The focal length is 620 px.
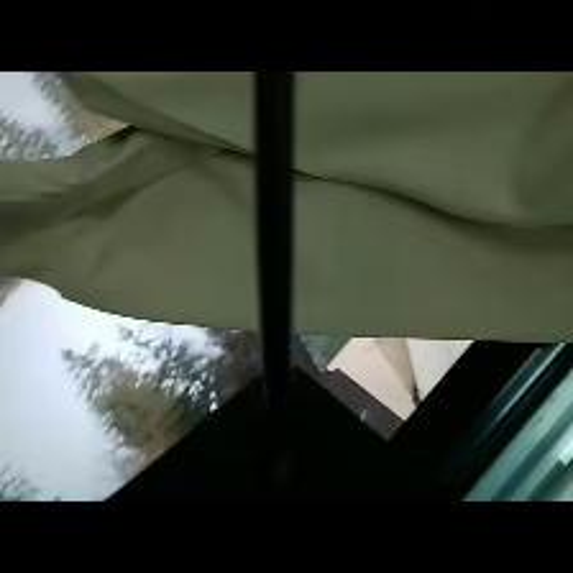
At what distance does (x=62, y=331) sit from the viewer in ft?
1.262

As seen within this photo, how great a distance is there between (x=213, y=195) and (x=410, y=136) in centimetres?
12.7

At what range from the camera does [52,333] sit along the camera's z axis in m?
0.385

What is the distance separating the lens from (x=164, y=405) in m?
0.385

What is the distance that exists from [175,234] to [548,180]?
0.739 ft

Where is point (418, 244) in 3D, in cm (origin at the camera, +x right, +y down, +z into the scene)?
(9.5, -3.2, 38.5)

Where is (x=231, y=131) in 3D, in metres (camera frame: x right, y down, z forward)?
(-0.019, -0.089, 0.334)

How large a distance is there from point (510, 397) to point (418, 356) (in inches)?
2.59

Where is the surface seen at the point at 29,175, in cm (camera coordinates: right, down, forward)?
(-13.3, -6.7, 34.3)

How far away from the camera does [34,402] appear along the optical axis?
38.6cm

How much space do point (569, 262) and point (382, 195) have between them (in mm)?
124

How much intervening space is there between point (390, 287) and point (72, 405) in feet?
0.696

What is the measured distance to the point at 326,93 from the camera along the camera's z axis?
0.367 m

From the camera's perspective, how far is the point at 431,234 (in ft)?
1.263

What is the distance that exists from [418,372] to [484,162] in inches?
5.43

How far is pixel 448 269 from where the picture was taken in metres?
0.386

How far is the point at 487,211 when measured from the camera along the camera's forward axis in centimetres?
37.4

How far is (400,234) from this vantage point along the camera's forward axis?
1.262ft
